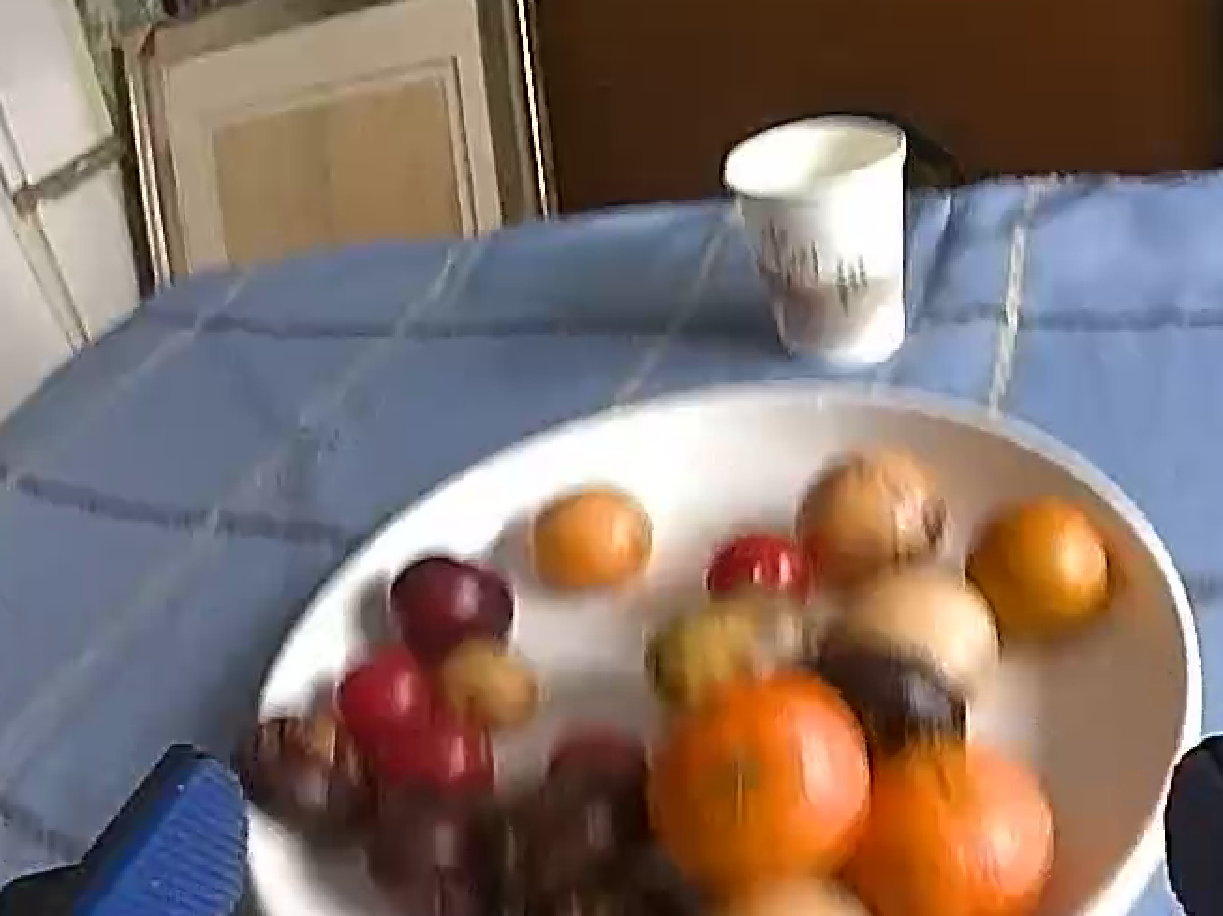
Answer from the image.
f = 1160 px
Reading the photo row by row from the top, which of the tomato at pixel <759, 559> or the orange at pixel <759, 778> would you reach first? The tomato.
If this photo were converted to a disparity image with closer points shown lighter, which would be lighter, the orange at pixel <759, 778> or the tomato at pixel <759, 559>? The orange.
